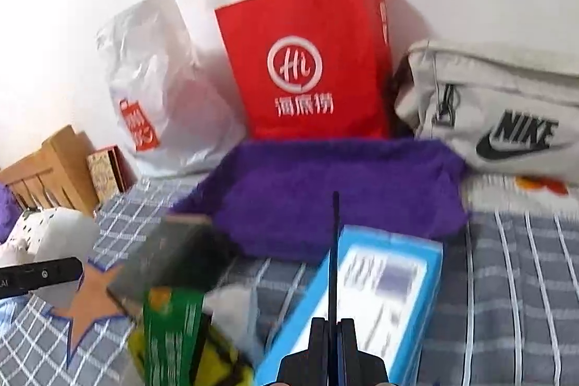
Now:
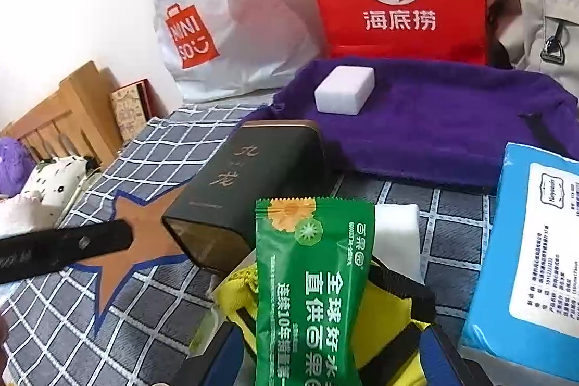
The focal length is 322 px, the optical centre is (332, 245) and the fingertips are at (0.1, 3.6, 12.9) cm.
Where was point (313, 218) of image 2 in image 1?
[169, 302]
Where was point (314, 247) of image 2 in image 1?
[168, 321]
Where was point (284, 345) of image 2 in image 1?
[156, 379]
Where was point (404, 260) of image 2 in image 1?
[237, 329]
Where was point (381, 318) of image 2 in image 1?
[213, 368]
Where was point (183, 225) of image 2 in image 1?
[118, 297]
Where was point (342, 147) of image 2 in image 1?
[231, 235]
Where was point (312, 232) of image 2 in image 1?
[167, 311]
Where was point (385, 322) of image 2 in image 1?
[214, 371]
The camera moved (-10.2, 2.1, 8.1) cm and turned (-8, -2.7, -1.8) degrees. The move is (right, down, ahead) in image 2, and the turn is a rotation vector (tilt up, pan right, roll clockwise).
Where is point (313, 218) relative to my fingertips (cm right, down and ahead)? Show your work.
In image 1: (169, 302)
Lens distortion: too large to triangulate
Depth: about 13.9 cm
Right of the camera = (x - centre x) * depth / focal length = (313 - 332) * 13.9 / 322 = -0.8 cm
Down from the camera = (y - centre y) * depth / focal length = (218 - 245) * 13.9 / 322 = -1.2 cm
From the fingertips = (right, down, depth) - fingertips = (-0.8, -1.2, 13.9) - (0.1, 3.6, 12.9) = (-0.9, -4.8, 1.0) cm
Between the fingers? no
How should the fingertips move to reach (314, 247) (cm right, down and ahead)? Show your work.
In image 1: (168, 321)
Lens distortion: too large to triangulate
Depth: about 13.7 cm
Right of the camera = (x - centre x) * depth / focal length = (314 - 332) * 13.7 / 322 = -0.8 cm
Down from the camera = (y - centre y) * depth / focal length = (247 - 245) * 13.7 / 322 = 0.1 cm
From the fingertips = (right, down, depth) - fingertips = (-0.8, 0.1, 13.7) - (0.1, 3.6, 12.9) = (-0.9, -3.5, 0.8) cm
Between the fingers? no
